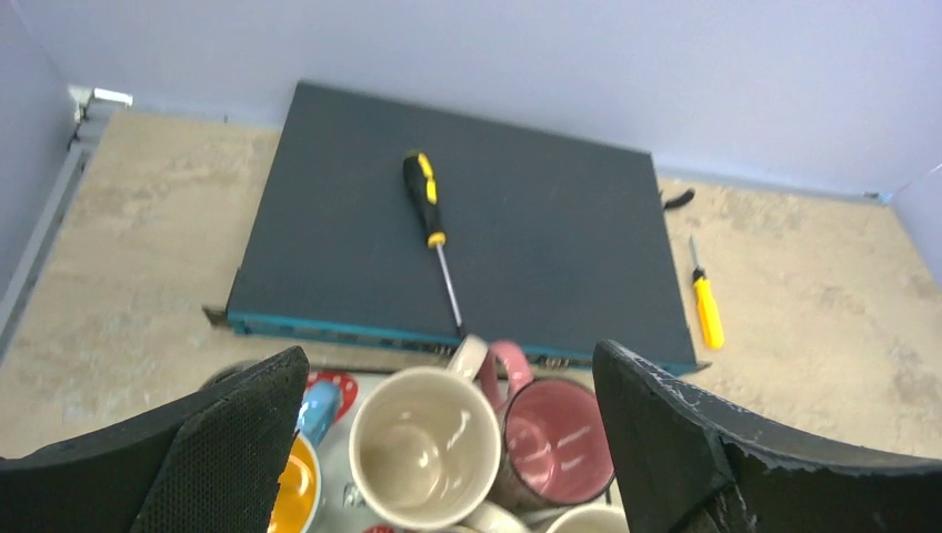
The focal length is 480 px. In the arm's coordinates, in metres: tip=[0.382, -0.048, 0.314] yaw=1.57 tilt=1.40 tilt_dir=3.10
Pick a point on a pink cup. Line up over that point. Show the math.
Pink cup: pixel (567, 446)
Where the gripper would land: (381, 485)
Gap right in the image ≈ 0.143 m
Gap up in the image ≈ 0.028 m
Image right, in the arm's axes = (cos(yaw), sin(yaw)) = (cos(1.57), sin(1.57)) = (0.001, 1.000)
Image up, in the arm's axes = (-sin(yaw), cos(yaw)) = (-1.000, 0.001)
Move = gap right * image right + gap up * image up = 0.143 * (0.001, 1.000) + 0.028 * (-1.000, 0.001) = (-0.028, 0.143) m
Goal = tip + move = (0.382, -0.048) + (-0.028, 0.143) = (0.354, 0.095) m
Distance to move = sqrt((-0.028)^2 + 0.143^2) = 0.146 m
Lined up to begin with (within 0.02 m)? 0.146 >= 0.02, so no
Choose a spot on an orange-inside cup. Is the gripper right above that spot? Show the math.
Orange-inside cup: pixel (299, 480)
Where the gripper would land: (381, 485)
Gap right in the image ≈ -0.055 m
Gap up in the image ≈ -0.013 m
Image right, in the arm's axes = (cos(yaw), sin(yaw)) = (cos(1.57), sin(1.57)) = (0.001, 1.000)
Image up, in the arm's axes = (-sin(yaw), cos(yaw)) = (-1.000, 0.001)
Move = gap right * image right + gap up * image up = -0.055 * (0.001, 1.000) + (-0.013) * (-1.000, 0.001) = (0.013, -0.055) m
Goal = tip + move = (0.382, -0.048) + (0.013, -0.055) = (0.395, -0.103) m
Distance to move = sqrt(0.013^2 + (-0.055)^2) = 0.057 m
Lined up (within 0.02 m)? 0.057 >= 0.02, so no
